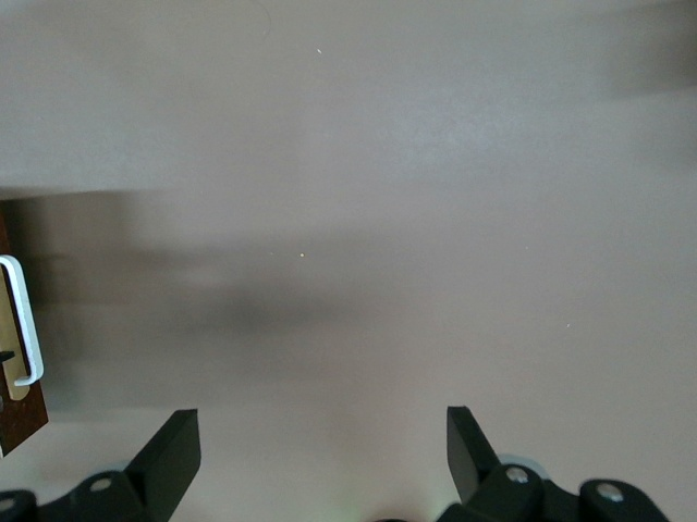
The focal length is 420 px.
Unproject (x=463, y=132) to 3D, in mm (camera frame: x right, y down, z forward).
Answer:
(147, -172, 552)

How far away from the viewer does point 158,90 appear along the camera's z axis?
1.902 ft

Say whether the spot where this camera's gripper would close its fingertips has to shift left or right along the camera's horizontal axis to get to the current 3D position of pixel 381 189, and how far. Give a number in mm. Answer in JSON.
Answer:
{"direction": "right", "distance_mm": 52}

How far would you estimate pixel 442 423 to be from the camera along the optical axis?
0.642m

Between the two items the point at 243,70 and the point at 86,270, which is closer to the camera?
the point at 243,70

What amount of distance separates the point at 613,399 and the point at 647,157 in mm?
343

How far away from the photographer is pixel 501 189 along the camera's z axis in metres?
0.562

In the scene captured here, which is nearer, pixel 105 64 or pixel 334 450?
pixel 105 64

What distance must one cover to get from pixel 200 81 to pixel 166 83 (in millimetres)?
50

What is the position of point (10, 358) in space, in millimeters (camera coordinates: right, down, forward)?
(-423, 119, 518)

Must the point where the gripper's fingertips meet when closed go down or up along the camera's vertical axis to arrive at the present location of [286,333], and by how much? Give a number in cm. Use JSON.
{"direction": "down", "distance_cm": 4.7}

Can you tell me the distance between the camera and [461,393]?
0.628 metres

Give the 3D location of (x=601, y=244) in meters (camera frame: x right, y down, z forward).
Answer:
(0.337, -0.025, 0.564)

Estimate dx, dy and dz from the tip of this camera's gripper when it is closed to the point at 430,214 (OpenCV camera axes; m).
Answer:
(0.120, -0.126, 0.415)

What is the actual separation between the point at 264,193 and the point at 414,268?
23.7 centimetres

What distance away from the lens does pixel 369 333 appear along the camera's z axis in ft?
2.043

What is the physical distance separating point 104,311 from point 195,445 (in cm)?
61.4

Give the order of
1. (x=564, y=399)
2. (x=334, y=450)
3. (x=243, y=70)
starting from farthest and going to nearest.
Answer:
(x=334, y=450) → (x=564, y=399) → (x=243, y=70)

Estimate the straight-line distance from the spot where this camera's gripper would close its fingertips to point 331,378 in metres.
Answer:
0.496

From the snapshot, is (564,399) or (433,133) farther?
(564,399)

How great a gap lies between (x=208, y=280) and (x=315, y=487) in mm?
382

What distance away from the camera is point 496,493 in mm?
98

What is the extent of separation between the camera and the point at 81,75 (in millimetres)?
586

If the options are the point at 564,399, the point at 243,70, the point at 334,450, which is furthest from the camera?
the point at 334,450

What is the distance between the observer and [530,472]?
0.341ft

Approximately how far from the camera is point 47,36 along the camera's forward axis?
0.580 metres

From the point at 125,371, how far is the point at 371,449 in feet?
1.366
